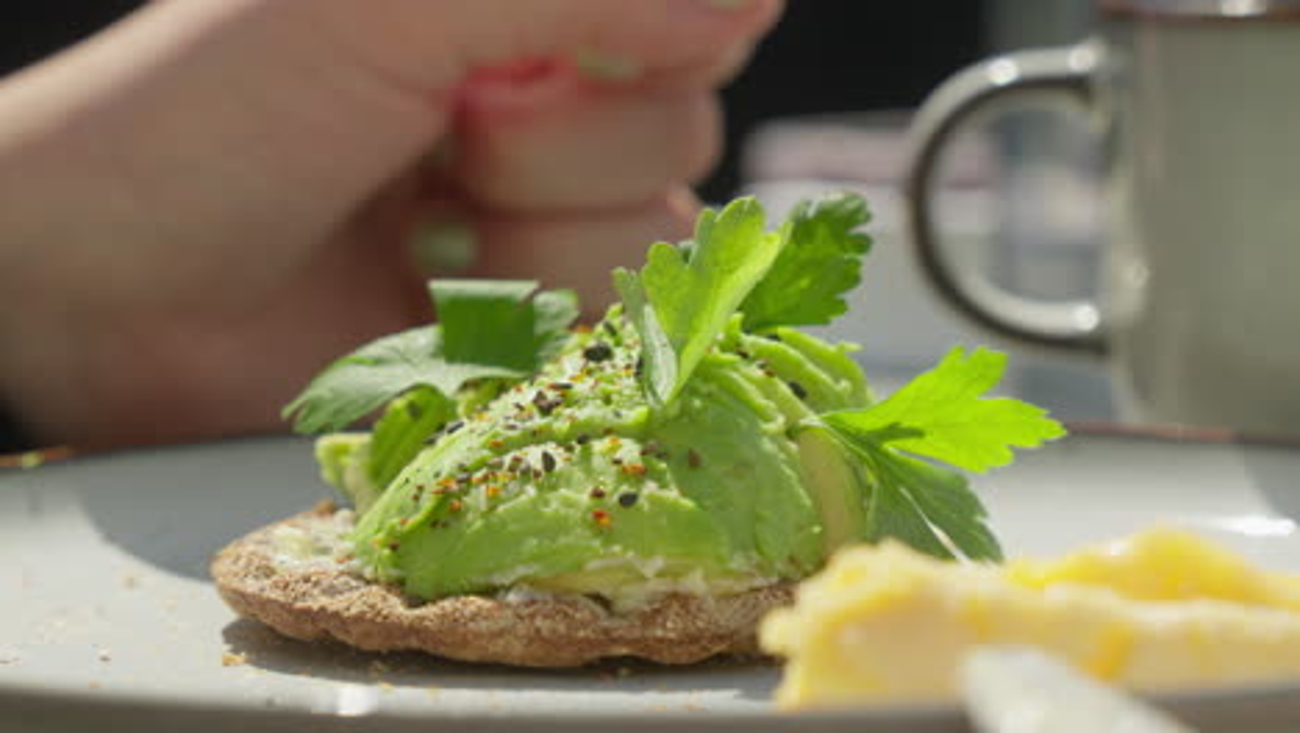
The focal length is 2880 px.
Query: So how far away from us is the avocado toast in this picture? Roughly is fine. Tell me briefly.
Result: It's roughly 390 millimeters from the lens.
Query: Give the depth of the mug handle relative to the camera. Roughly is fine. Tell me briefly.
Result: That's 612 millimeters.
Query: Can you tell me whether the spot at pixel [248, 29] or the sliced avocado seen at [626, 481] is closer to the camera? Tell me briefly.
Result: The sliced avocado seen at [626, 481], I think.
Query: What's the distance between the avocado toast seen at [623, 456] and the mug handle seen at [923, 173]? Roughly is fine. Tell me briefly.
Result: About 237 millimeters, straight-line.
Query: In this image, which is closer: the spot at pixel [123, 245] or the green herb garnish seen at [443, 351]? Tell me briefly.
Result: Should be the green herb garnish seen at [443, 351].
